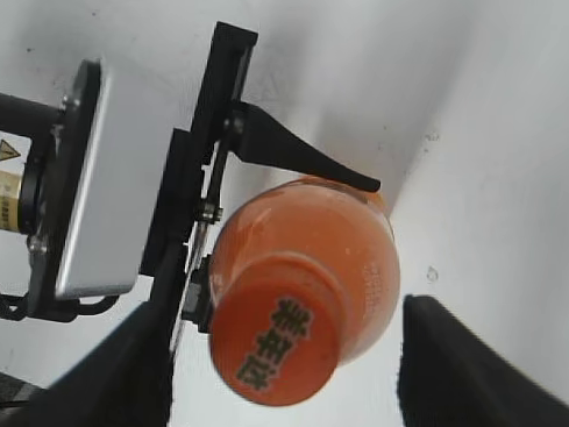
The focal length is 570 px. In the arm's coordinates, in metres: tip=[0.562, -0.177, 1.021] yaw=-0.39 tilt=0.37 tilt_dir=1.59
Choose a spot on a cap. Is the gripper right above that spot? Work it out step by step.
Cap: pixel (274, 344)
Where the gripper would land: (287, 341)
Offset right in the picture ≈ -0.003 m
Offset up in the picture ≈ -0.001 m
Picture right, in the arm's axes = (cos(yaw), sin(yaw)) = (cos(-0.39), sin(-0.39)) = (0.925, -0.380)
Picture up, in the arm's axes = (-sin(yaw), cos(yaw)) = (0.380, 0.925)
Move = offset right × picture right + offset up × picture up = -0.003 × (0.925, -0.380) + (-0.001) × (0.380, 0.925) = (-0.003, 0.000) m
New position = tip + move = (0.562, -0.177) + (-0.003, 0.000) = (0.559, -0.177) m
Length of the move = √((-0.003)² + 0.000²) = 0.003 m
Lined up (within 0.02 m)? 0.003 < 0.02, so yes
